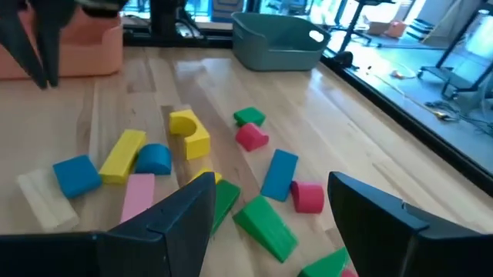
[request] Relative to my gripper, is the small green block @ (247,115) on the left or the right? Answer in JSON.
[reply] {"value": "left"}
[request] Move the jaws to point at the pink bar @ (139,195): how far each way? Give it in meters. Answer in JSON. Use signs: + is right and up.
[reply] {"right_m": -0.116, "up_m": -0.078}
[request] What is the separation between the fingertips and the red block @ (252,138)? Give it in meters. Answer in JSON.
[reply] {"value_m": 0.221}
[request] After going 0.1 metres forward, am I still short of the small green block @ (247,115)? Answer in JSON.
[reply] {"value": true}
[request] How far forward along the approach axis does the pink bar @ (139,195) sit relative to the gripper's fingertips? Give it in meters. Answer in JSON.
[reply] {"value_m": 0.106}
